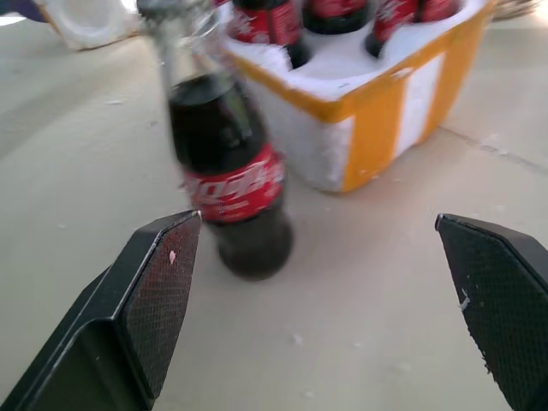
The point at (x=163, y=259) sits 7.2cm from the camera.
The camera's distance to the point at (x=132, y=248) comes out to 7.1cm.
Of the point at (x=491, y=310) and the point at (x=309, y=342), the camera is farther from the point at (x=309, y=342).
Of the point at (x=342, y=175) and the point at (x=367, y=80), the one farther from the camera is the point at (x=342, y=175).
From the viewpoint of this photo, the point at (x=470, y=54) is 25.0cm away.
